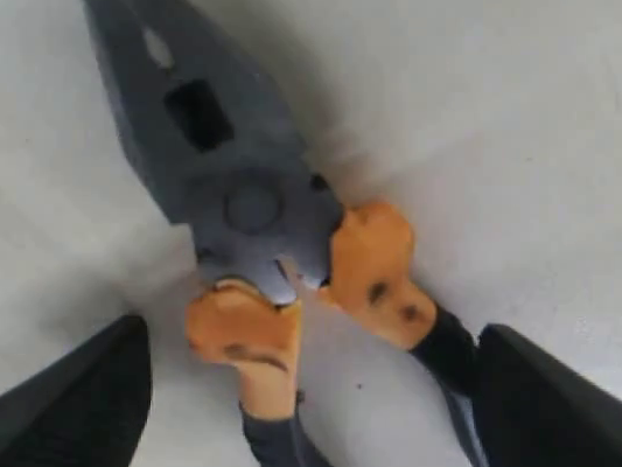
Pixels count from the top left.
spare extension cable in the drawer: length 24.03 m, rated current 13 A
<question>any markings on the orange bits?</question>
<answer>Yes, there are small dark patches on the orange parts.</answer>
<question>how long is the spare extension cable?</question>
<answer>The spare extension cable is 24.03 m long.</answer>
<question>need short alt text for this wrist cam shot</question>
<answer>Open pliers with orange and black handles lying on a pale surface, with dark gripper fingers at the lower corners.</answer>
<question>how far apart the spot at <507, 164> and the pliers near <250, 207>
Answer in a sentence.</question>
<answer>The 3D distance between the spot at <507, 164> and the pliers near <250, 207> comes to 5.3 cm.</answer>
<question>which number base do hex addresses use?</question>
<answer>base 16</answer>
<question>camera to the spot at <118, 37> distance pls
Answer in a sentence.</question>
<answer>In camera coordinates, the spot at <118, 37> has a depth of 8.2 cm.</answer>
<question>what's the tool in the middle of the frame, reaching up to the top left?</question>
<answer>a pair of pliers</answer>
